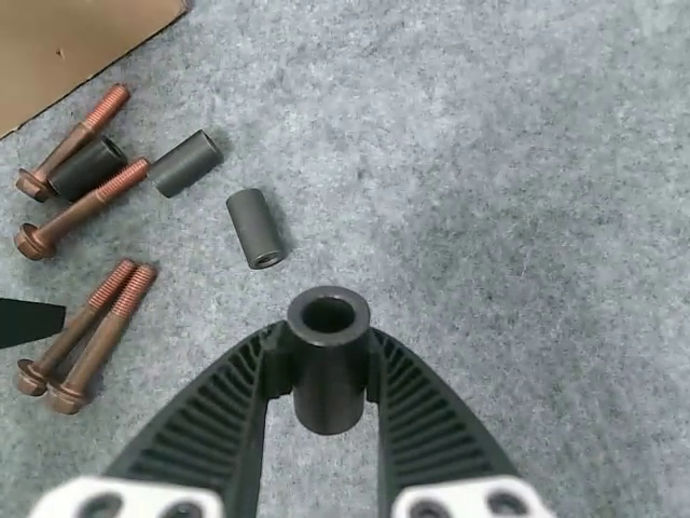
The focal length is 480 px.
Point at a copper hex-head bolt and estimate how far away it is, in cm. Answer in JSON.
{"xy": [32, 183], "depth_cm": 24.4}
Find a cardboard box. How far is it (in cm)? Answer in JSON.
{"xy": [56, 42], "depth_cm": 24.2}
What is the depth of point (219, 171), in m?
0.247
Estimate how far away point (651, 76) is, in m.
0.221
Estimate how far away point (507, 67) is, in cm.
23.4
